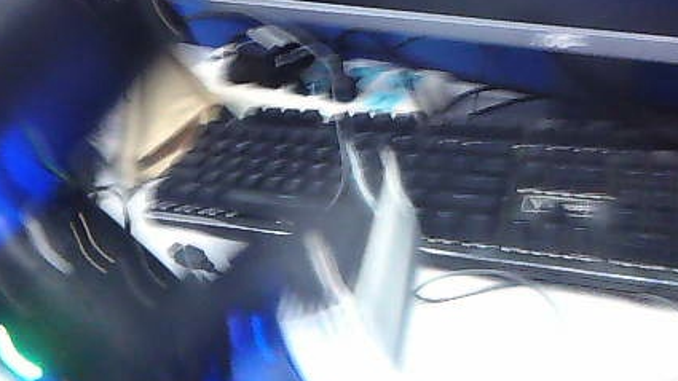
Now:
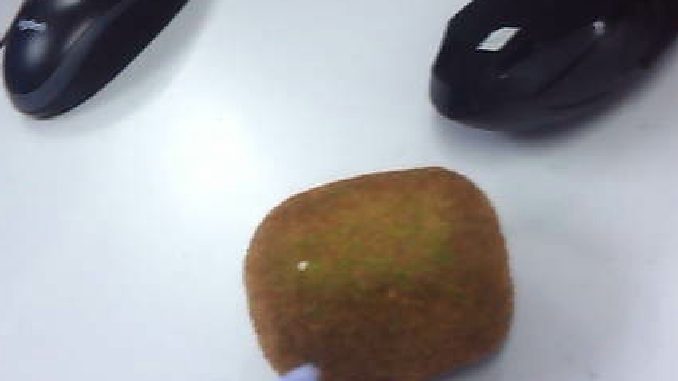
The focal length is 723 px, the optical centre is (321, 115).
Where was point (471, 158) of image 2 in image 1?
out of view
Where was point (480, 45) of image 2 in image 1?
out of view
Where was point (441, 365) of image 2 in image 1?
out of view
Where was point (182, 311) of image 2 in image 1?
out of view
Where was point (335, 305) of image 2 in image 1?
out of view
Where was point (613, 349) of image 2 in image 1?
out of view
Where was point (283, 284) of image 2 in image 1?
out of view
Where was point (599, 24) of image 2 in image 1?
out of view
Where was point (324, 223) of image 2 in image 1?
out of view
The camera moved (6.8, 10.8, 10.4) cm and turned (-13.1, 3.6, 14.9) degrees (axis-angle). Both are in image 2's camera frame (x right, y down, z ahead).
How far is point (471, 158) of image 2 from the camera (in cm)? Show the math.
Same point in image 1: out of view, so can't triangulate
Depth ≈ 24.6 cm
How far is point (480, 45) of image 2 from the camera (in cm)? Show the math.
Same point in image 1: out of view, so can't triangulate
Depth ≈ 22.8 cm
